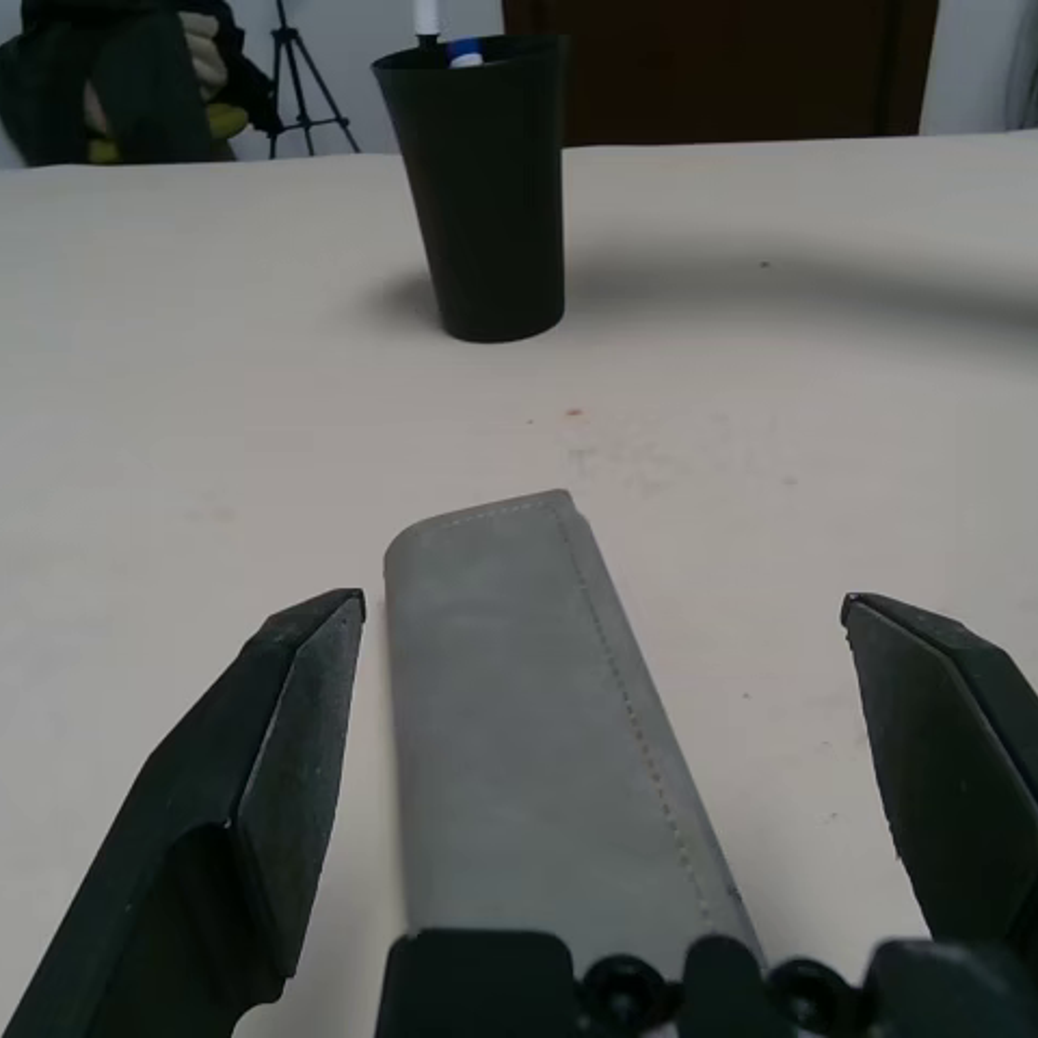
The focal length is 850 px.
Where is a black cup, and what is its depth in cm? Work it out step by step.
Position in the image: (481, 128)
Opposite edges: (468, 68), (468, 340)
Size in the image = 340 − 68 = 272 px
Actual size ≈ 11.4 cm
Depth = focal length × actual size ÷ size in the image = 850 × 11.4 ÷ 272 = 35.6 cm
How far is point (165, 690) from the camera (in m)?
0.231
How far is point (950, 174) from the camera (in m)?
0.513
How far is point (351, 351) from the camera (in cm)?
39.9
